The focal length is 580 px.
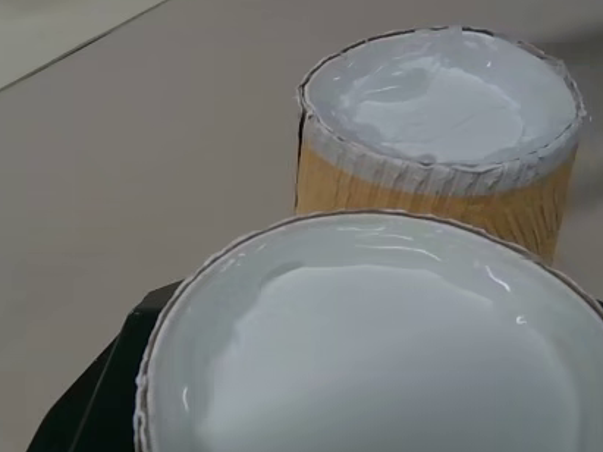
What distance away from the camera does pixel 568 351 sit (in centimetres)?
6.2

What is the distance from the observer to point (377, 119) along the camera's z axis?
0.298 feet

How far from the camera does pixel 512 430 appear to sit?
0.058 meters

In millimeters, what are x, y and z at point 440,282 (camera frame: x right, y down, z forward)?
(16, 7, 68)

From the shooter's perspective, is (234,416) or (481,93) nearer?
(234,416)

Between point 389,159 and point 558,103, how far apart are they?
0.031 m

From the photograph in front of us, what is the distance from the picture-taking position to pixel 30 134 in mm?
250

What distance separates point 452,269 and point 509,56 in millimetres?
49

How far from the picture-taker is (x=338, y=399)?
2.35 inches

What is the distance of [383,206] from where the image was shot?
0.088 m

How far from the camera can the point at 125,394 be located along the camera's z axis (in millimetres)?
61

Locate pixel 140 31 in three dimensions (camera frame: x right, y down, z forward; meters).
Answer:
(-0.087, -0.105, 0.317)

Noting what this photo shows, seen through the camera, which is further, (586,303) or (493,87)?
(493,87)

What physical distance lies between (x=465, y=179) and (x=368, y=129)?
1.7cm

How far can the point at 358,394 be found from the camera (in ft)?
0.198

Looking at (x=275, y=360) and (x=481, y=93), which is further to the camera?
(x=481, y=93)

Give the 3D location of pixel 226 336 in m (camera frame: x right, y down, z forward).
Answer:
(-0.008, 0.012, 0.063)

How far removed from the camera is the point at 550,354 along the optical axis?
6.2 centimetres

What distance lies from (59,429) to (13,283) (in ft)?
0.463

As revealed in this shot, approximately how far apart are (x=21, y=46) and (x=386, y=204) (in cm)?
28.9
